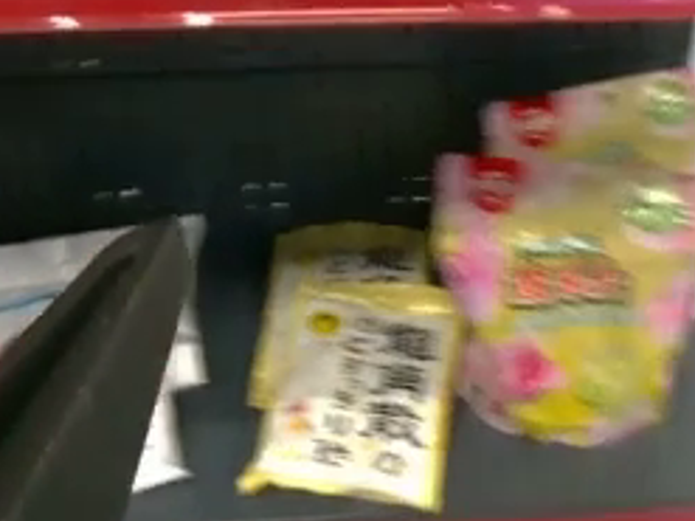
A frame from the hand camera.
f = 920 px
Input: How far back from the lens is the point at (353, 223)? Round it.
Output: 83 cm
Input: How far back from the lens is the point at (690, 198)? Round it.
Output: 56 cm
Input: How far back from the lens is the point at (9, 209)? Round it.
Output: 83 cm
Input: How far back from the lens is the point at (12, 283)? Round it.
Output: 73 cm
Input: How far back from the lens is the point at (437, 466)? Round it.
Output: 64 cm
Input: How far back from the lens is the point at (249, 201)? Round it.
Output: 82 cm
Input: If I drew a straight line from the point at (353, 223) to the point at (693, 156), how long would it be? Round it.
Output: 31 cm
